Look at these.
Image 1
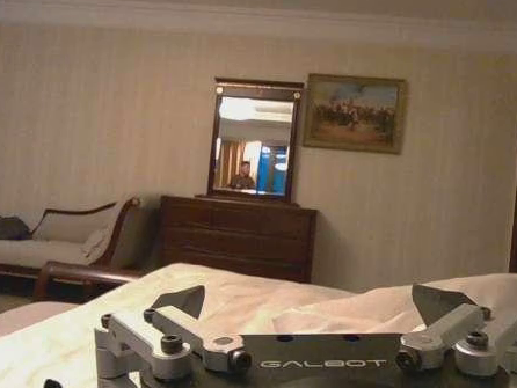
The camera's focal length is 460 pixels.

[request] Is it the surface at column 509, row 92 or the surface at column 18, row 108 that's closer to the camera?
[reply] The nearer one is the surface at column 509, row 92.
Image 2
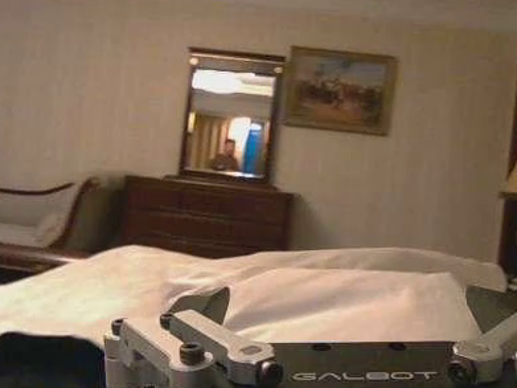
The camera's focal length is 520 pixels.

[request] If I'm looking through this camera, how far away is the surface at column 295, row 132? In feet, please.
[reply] The camera is 12.6 feet from the surface at column 295, row 132.
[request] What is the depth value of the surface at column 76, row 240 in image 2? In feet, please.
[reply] The camera is 11.3 feet from the surface at column 76, row 240 in image 2.
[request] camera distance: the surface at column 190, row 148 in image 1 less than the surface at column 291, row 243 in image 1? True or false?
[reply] false
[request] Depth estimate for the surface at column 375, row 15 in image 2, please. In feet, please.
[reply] That's 12.3 feet.
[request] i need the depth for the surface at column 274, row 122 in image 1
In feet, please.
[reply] Maybe 12.0 feet.
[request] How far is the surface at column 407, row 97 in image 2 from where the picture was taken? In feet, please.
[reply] Somewhere near 12.3 feet.
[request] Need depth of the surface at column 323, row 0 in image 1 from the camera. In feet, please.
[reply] 11.1 feet or so.
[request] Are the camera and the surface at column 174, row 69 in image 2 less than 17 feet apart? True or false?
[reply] true
